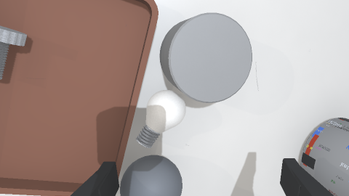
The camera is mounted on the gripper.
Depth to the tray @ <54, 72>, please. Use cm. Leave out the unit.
14

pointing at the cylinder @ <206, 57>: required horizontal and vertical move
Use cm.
0 right / 7 up

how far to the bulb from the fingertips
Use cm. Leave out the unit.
4

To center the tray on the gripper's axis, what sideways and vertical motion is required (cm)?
8 left / 6 up

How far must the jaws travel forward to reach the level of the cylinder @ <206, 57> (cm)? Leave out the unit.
1

